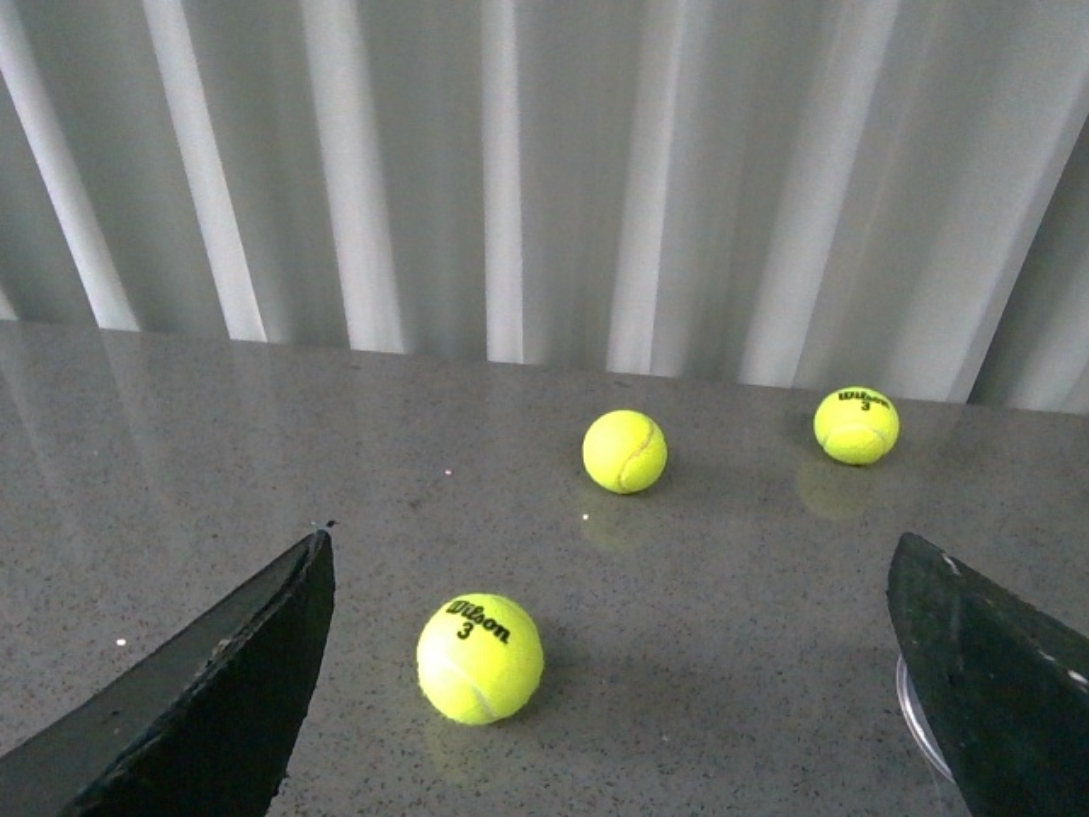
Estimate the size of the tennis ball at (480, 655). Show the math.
Physical size ≈ 6.6 cm
Edge pixels: (480, 594), (480, 724)
Apparent size = 724 − 594 = 130 px
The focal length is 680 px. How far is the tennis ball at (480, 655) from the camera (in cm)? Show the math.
Depth = focal length × physical size ÷ apparent size = 680 × 6.6 ÷ 130 = 34.5 cm
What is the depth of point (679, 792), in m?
0.346
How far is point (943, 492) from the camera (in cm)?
57.3
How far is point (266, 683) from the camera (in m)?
0.079
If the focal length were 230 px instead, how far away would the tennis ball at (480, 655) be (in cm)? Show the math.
Depth = focal length × physical size ÷ apparent size = 230 × 6.6 ÷ 130 = 11.7 cm
